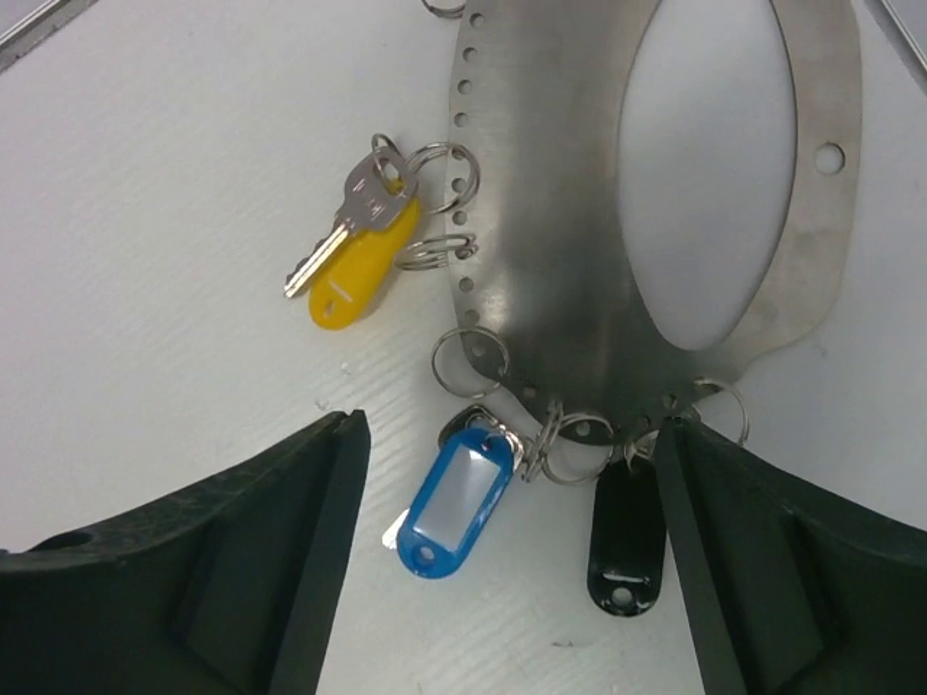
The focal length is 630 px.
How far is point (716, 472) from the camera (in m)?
0.108
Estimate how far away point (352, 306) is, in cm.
18.2
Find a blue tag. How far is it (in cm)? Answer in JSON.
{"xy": [456, 500], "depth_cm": 19.0}
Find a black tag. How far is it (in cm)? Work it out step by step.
Pixel: (626, 543)
Opposite edges: (620, 616), (636, 456)
Span in pixels = sqrt((636 - 620)^2 + (616 - 456)^2) = 161 px
True span ≈ 4.9 cm
Depth = focal length * true span / span in pixels = 630 * 4.9 / 161 = 19.2 cm
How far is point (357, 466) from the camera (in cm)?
14.4
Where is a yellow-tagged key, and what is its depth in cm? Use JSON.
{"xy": [355, 254], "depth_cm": 18.2}
